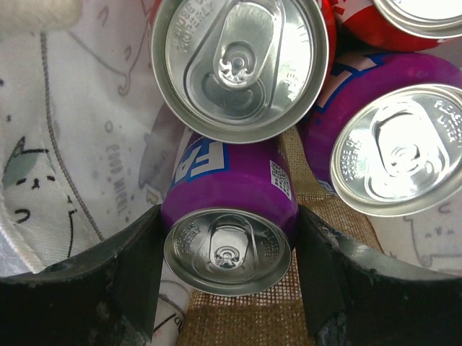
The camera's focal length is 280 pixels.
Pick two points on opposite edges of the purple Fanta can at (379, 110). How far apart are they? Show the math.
Actual size: about 6.1 cm
Endpoints: (379, 52), (379, 215)
Size in pixels = 215 - 52 = 163 px
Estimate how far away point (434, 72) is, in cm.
8.6
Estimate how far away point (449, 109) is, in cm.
8.8
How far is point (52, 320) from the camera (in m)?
0.056
